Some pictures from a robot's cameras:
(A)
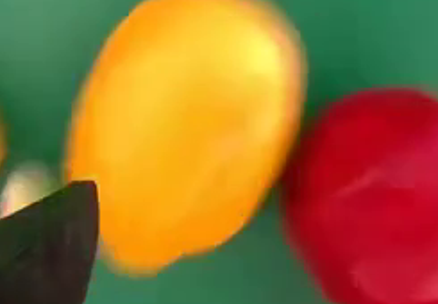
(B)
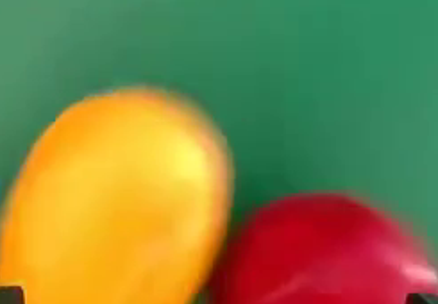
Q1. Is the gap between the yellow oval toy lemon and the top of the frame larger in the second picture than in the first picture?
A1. Yes

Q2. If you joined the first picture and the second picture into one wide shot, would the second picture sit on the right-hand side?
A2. Yes

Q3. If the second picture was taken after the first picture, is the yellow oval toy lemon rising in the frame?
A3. No

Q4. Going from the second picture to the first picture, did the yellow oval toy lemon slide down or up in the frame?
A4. Up

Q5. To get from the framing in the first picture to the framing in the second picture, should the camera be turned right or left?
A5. Right

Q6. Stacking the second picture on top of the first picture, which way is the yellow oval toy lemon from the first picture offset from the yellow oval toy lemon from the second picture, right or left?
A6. Right

